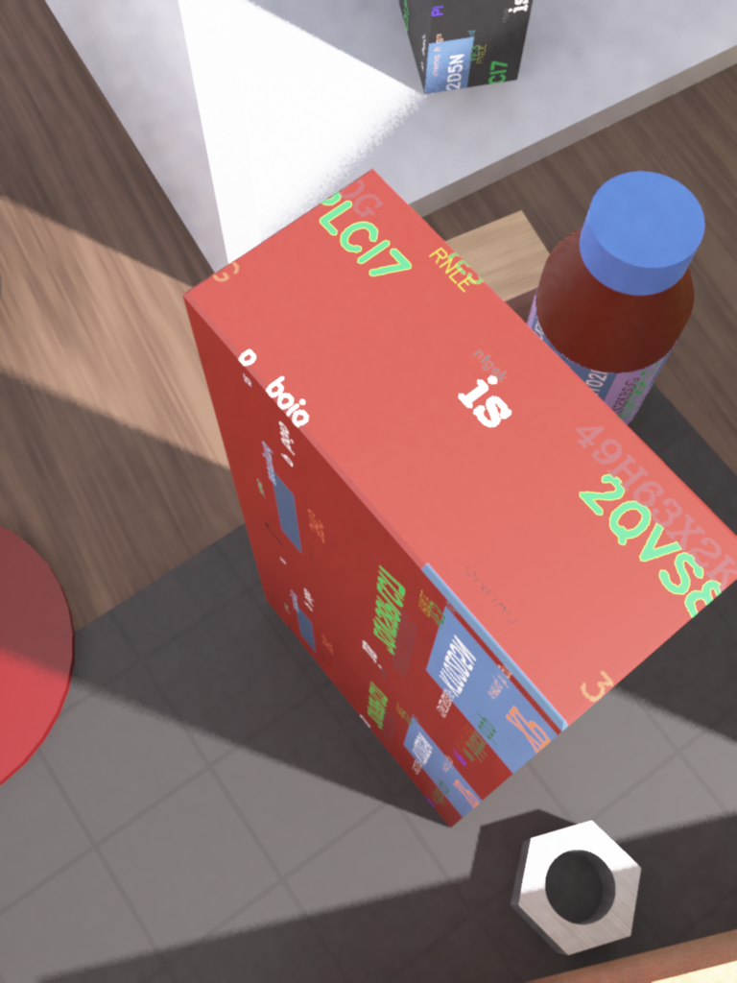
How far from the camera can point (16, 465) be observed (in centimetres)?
36.9

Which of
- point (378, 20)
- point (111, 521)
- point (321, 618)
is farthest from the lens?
point (378, 20)

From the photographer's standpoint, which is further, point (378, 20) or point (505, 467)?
point (378, 20)

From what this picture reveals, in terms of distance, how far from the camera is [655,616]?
0.519 feet

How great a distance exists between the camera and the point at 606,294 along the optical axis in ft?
0.95

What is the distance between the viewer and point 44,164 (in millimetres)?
415

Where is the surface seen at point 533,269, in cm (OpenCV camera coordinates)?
(5.6, -7.6, 36.7)

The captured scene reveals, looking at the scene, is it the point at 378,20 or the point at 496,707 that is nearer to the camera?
the point at 496,707

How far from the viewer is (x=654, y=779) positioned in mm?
333

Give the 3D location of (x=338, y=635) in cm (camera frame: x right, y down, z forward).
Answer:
(-0.8, 3.6, 27.0)

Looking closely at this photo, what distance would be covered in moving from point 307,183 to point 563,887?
258 mm

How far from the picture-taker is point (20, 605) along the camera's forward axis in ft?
1.14

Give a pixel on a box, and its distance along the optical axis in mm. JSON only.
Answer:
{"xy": [439, 493], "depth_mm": 165}

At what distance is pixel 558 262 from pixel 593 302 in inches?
0.73

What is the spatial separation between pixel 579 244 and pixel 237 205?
112mm

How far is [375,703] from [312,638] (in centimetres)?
3.4

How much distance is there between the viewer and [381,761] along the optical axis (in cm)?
33.4

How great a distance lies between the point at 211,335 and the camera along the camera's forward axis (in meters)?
0.18
